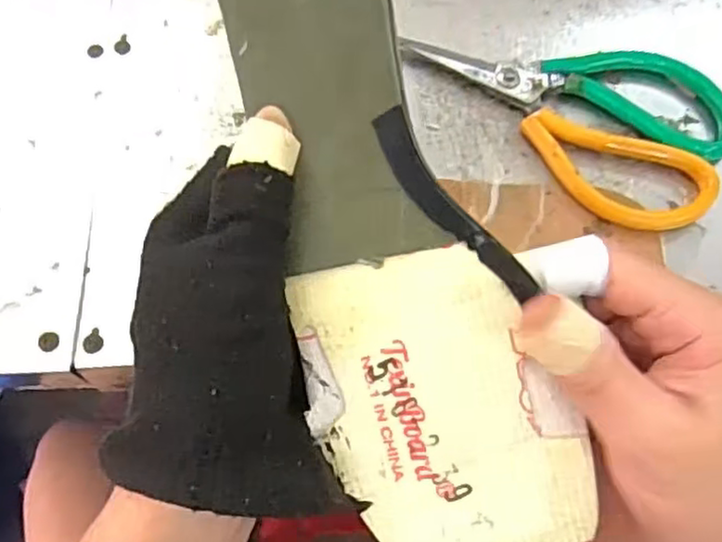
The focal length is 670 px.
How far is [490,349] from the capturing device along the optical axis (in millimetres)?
199

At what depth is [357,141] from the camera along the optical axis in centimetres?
20.1

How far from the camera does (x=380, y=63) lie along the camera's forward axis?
0.20 meters

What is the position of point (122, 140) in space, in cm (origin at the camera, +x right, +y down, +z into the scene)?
(-13.2, -7.2, 36.7)

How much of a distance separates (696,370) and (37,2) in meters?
0.41

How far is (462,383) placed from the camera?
0.20 meters

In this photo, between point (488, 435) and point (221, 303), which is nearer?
point (221, 303)

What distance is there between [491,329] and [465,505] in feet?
0.19

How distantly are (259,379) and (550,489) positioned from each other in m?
0.10

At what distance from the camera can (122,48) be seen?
15.32 inches

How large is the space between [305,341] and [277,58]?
0.282 ft

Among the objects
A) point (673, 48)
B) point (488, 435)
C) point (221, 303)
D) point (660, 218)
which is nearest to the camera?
point (221, 303)

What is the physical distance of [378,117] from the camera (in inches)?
7.89

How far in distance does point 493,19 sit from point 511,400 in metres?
0.26

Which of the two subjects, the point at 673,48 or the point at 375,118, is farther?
the point at 673,48

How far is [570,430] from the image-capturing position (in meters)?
0.21

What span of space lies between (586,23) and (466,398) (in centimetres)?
27.5

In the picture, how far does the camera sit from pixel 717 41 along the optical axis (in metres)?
0.38

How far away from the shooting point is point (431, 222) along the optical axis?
199 mm

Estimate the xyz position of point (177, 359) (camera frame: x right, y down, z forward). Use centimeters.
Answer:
(-5.0, 2.4, 18.3)

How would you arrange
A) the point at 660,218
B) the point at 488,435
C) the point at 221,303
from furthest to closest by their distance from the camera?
the point at 660,218, the point at 488,435, the point at 221,303

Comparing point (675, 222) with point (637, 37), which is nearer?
point (675, 222)

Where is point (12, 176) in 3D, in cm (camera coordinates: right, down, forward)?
(-18.9, -5.1, 36.2)
